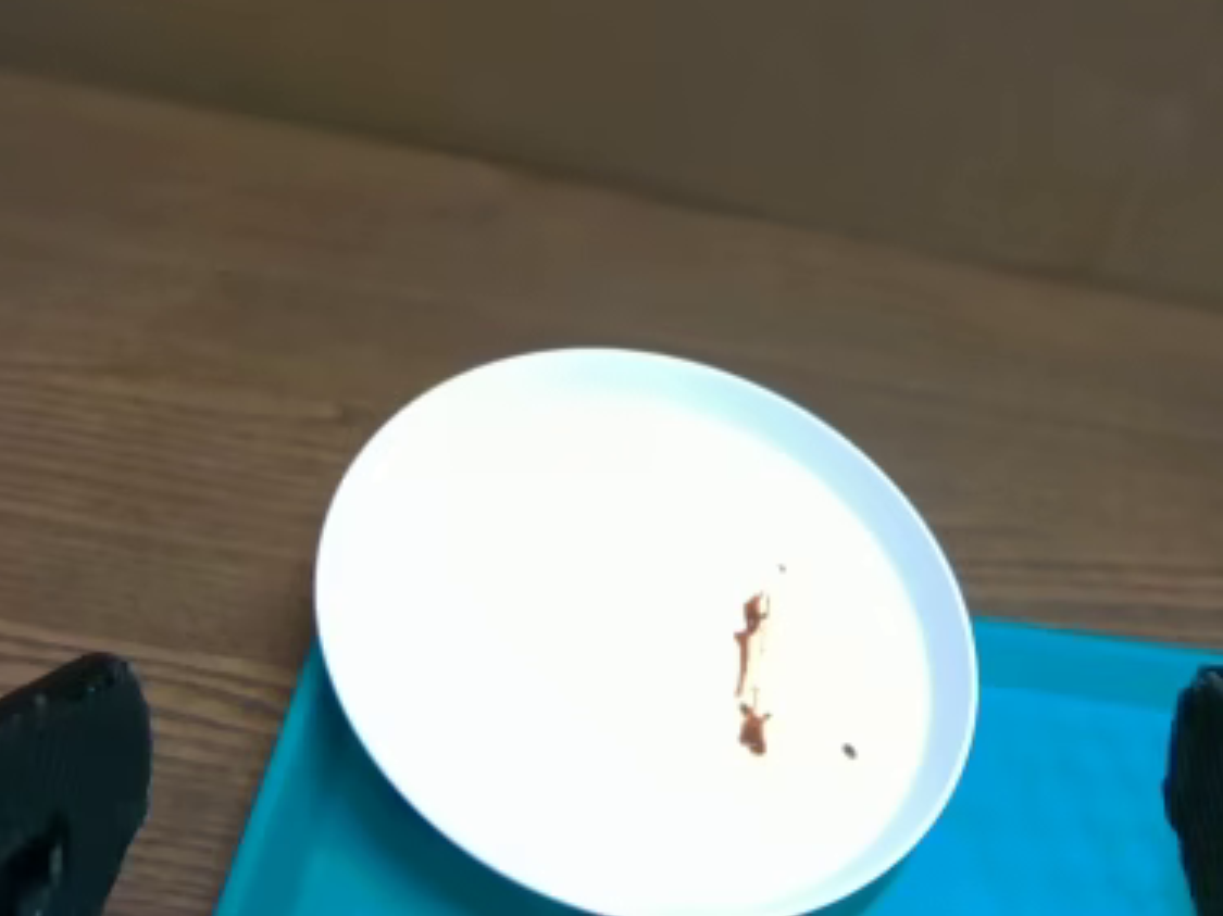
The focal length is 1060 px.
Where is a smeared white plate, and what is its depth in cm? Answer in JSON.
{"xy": [585, 497], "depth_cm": 33.8}
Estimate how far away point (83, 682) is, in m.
0.086
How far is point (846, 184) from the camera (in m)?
0.610
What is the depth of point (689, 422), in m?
0.354
